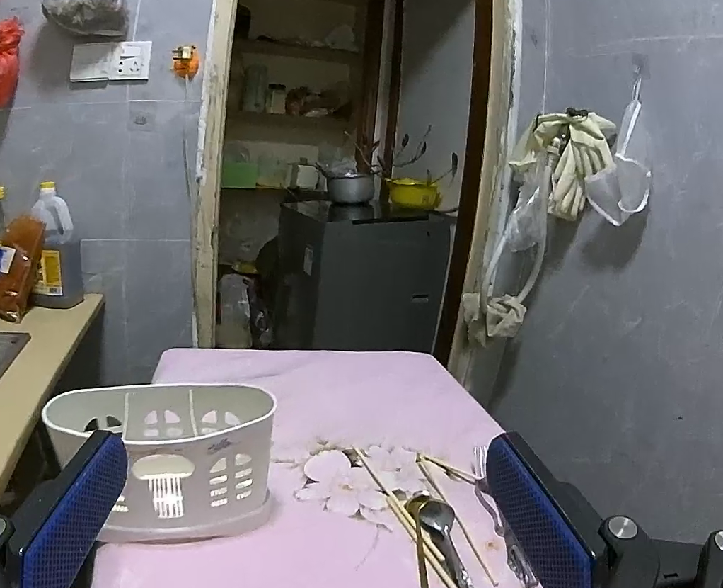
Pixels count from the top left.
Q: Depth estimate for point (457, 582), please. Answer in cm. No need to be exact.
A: approx. 31 centimetres
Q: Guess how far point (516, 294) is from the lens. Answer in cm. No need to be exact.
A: approx. 112 centimetres
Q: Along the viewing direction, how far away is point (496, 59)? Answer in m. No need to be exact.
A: approx. 1.01 metres
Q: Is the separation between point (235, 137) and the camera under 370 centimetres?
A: yes
